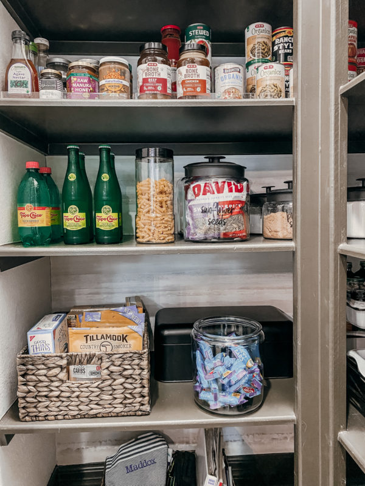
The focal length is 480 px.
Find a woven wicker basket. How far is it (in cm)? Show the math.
Pixel: (83, 395)
Edges: (17, 389), (149, 381)
Apparent span = sqrt((149 - 17)^2 + (389 - 381)^2) = 132 px
True span: about 30.6 cm
Distance = focal length * true span / apparent span = 480 * 30.6 / 132 = 111.3 cm
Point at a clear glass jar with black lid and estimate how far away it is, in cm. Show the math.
Pixel: (154, 195)
Edges: (154, 147), (155, 242)
Apparent span = sqrt((155 - 154)^2 + (242 - 147)^2) = 95 px
True span: about 22.8 cm
Distance = focal length * true span / apparent span = 480 * 22.8 / 95 = 115.2 cm
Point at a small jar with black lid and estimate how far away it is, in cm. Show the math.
Pixel: (216, 201)
Edges: (213, 157), (218, 240)
Apparent span = sqrt((218 - 213)^2 + (240 - 157)^2) = 83 px
True span: about 19.8 cm
Distance = focal length * true span / apparent span = 480 * 19.8 / 83 = 114.5 cm
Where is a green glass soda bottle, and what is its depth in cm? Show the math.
Pixel: (75, 202)
Edges: (72, 145), (76, 243)
Apparent span = sqrt((76 - 72)^2 + (243 - 145)^2) = 98 px
True span: about 24.2 cm
Distance = focal length * true span / apparent span = 480 * 24.2 / 98 = 118.5 cm
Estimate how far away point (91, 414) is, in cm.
111.5
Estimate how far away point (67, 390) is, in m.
1.111
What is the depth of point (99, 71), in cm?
111.6
